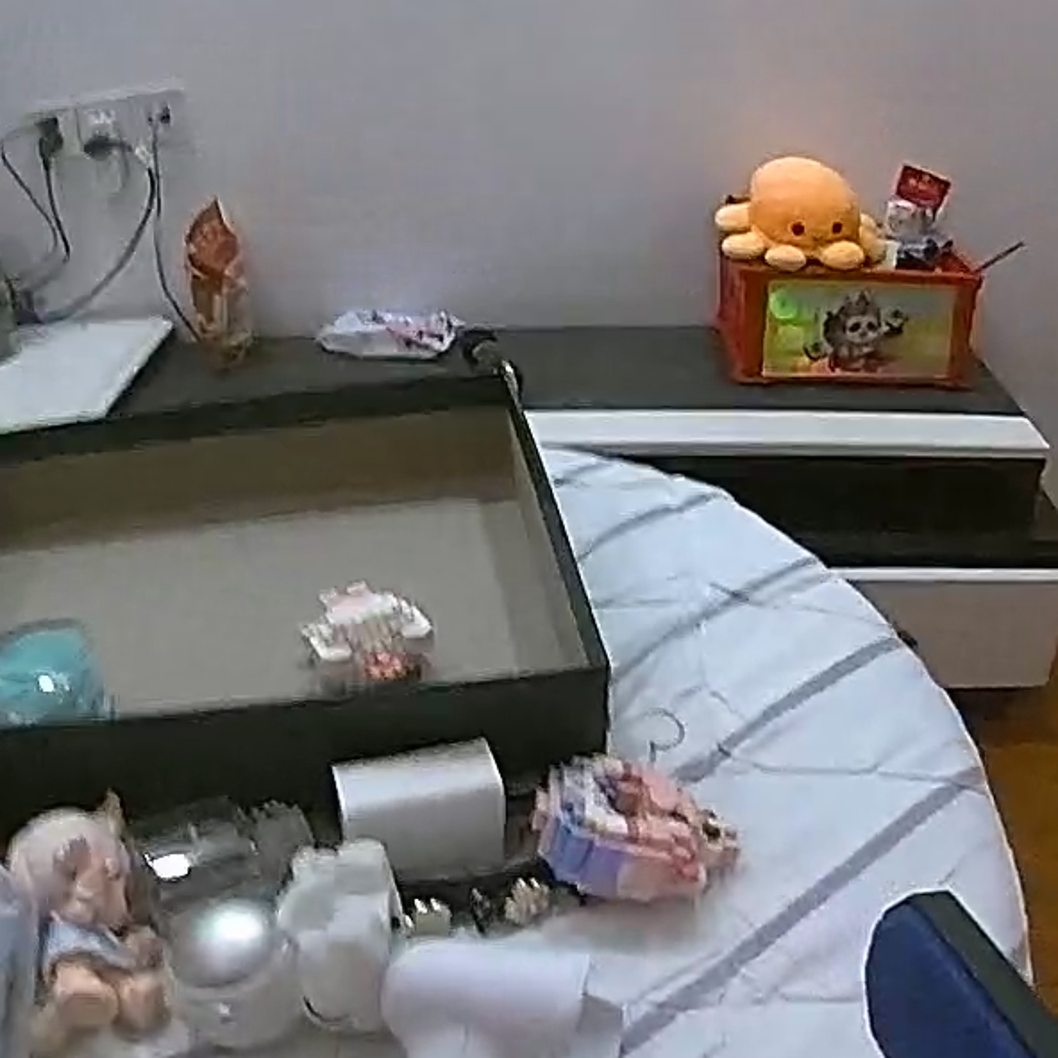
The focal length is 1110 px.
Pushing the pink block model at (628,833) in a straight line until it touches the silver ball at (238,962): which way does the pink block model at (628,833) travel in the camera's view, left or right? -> left
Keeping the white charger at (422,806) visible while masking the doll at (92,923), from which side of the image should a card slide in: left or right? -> left
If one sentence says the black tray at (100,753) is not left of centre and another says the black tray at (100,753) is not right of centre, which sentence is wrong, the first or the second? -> the first
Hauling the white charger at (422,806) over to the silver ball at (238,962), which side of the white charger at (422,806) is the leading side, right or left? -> left
